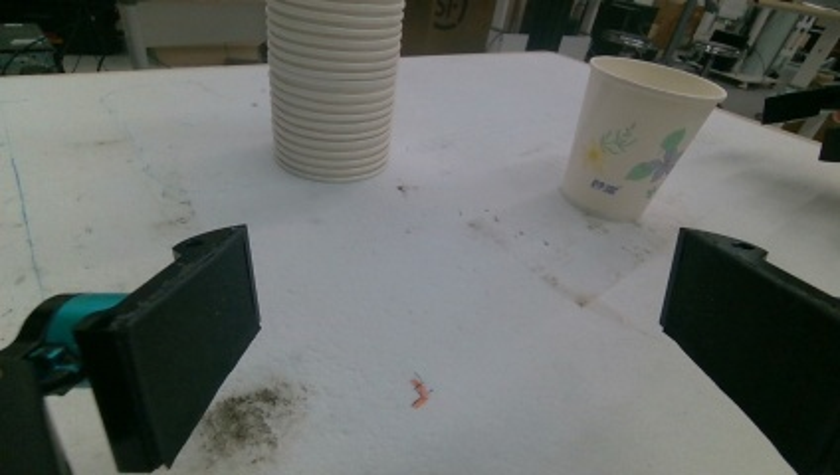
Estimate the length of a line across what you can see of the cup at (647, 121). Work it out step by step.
Actual span ~ 9.8 cm
Edge pixels: (624, 220), (661, 66)
Span in the image = sqrt((661 - 624)**2 + (220 - 66)**2) = 158 px
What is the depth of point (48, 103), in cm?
28.5
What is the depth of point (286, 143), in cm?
24.9
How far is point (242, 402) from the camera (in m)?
0.135
